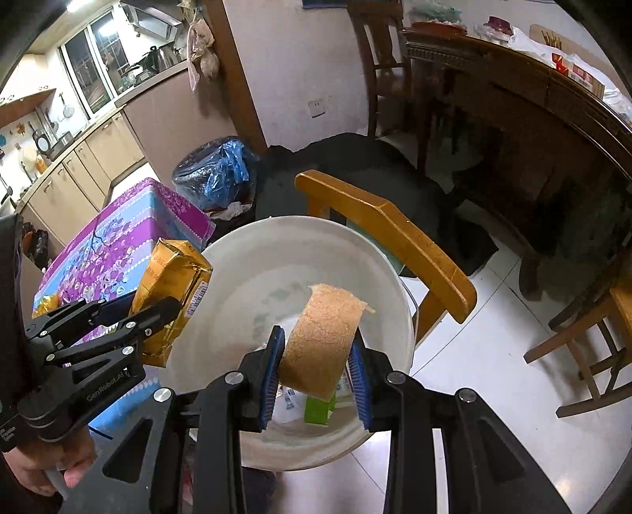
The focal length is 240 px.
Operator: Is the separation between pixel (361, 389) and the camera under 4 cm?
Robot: No.
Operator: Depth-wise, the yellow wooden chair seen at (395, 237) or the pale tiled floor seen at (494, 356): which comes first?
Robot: The yellow wooden chair.
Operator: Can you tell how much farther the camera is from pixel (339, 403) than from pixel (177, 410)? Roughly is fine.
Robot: Around 24 cm.
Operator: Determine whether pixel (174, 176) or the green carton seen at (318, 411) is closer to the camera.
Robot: The green carton seen at (318, 411).
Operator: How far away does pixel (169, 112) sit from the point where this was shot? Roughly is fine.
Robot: Around 89 cm.
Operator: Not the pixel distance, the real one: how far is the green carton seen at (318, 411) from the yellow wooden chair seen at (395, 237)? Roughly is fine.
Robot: Around 24 cm.
